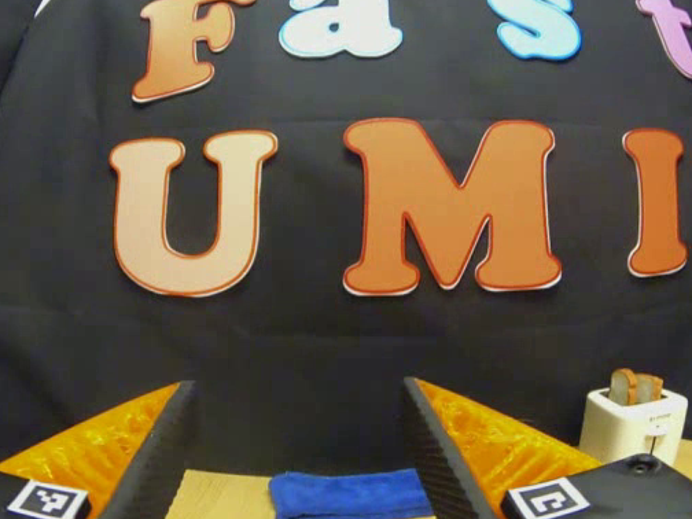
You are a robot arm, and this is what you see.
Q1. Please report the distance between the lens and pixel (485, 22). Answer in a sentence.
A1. In camera coordinates, pixel (485, 22) has a depth of 72.1 cm.

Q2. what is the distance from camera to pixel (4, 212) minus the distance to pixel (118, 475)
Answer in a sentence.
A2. Measured from the camera, pixel (4, 212) sits behind pixel (118, 475) by 55.9 cm.

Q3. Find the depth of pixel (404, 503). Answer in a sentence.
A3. Seen from the camera, pixel (404, 503) lies at a depth of 55.9 cm.

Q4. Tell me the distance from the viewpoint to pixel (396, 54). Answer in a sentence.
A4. The camera sees pixel (396, 54) at a depth of 71.9 cm.

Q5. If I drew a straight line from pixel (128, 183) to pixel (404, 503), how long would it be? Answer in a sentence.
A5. The segment joining pixel (128, 183) and pixel (404, 503) has a length of 75.4 cm.

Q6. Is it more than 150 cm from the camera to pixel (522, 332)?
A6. No

